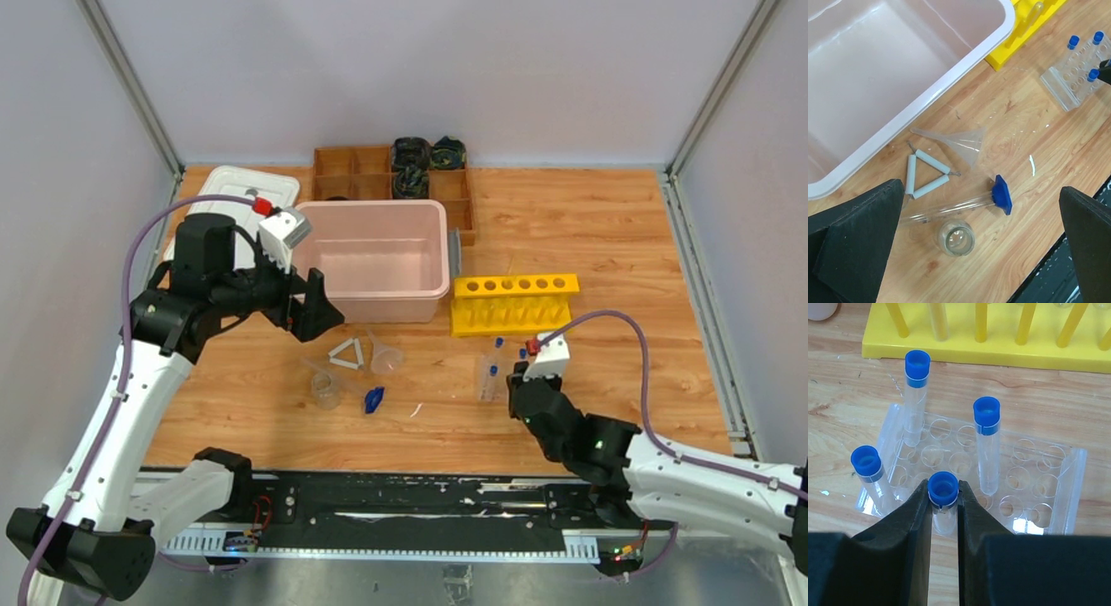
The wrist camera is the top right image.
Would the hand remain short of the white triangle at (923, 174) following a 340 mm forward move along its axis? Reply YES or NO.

NO

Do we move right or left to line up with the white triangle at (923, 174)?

left

